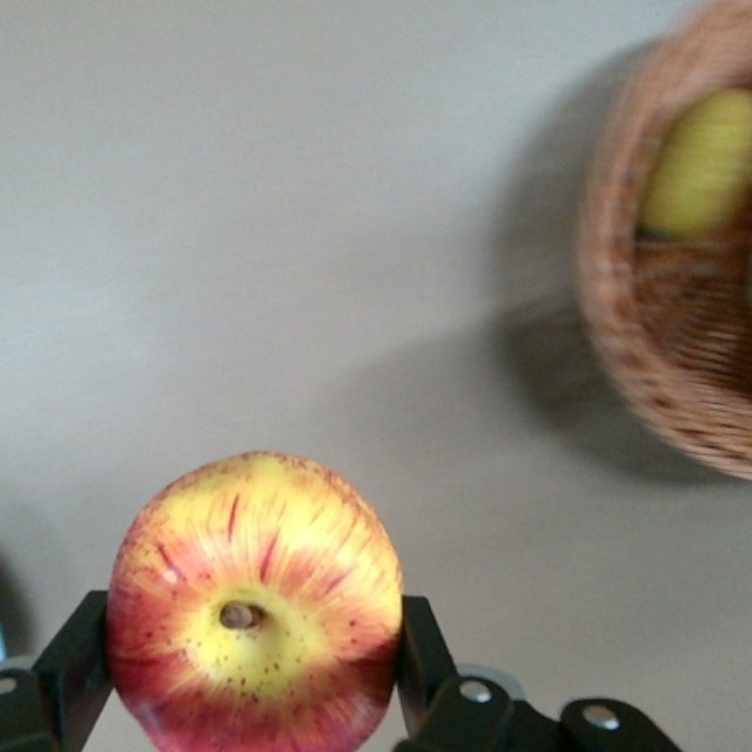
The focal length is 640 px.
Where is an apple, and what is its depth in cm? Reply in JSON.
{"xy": [253, 622], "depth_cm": 13.3}
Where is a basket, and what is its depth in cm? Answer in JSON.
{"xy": [681, 350], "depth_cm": 34.5}
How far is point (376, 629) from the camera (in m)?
0.13
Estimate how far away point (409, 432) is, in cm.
36.6
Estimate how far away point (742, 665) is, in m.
0.39
